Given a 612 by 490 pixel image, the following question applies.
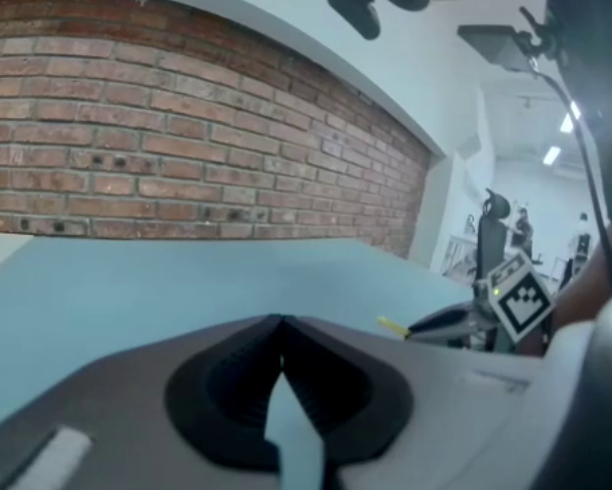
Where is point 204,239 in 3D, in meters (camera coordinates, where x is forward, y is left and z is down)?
(0.558, 0.299, -0.012)

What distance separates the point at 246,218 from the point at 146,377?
604 millimetres

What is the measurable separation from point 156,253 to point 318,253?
484mm

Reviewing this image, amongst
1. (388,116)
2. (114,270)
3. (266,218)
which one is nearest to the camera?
(114,270)

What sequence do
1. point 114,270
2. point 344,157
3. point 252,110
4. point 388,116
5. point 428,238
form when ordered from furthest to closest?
point 428,238
point 388,116
point 344,157
point 252,110
point 114,270

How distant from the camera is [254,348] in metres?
0.083

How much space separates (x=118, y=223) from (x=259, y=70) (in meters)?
0.592

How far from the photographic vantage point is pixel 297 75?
544 millimetres

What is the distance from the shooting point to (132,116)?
32.1 cm

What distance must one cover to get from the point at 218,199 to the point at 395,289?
55.0cm

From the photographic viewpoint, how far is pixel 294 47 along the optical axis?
17.82 inches

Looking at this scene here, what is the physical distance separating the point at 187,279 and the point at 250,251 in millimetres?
229

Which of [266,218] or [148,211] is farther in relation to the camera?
[266,218]

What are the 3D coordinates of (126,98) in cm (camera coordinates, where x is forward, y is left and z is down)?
(29.4, 41.6, -33.9)

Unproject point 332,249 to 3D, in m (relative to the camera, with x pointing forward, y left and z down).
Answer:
(0.769, -0.098, 0.016)

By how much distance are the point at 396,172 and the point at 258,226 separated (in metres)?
0.908

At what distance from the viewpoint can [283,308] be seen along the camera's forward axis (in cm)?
36.2

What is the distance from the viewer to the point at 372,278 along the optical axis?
576 mm

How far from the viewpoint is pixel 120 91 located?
0.909 feet

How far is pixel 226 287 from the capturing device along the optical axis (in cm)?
37.2

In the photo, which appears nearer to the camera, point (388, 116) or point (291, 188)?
point (291, 188)

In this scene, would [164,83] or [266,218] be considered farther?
[266,218]

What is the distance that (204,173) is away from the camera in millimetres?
491
